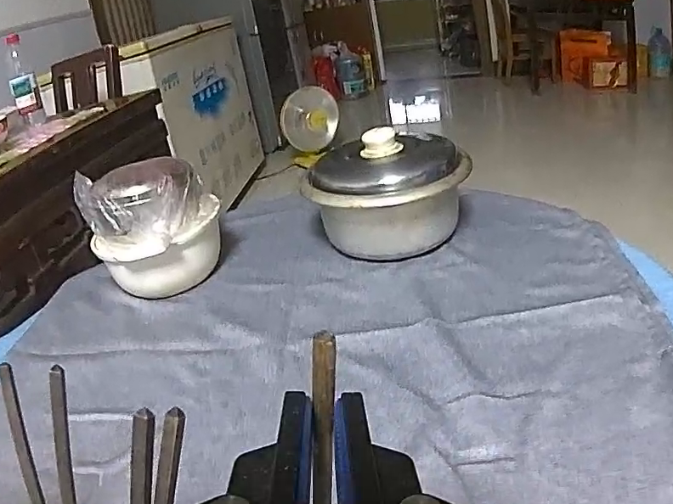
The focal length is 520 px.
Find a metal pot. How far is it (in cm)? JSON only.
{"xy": [384, 190], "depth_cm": 59.1}
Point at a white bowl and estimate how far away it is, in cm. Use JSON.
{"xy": [186, 263], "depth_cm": 64.7}
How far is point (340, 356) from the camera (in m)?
0.505
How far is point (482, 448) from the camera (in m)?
0.376
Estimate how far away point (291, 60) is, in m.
3.507
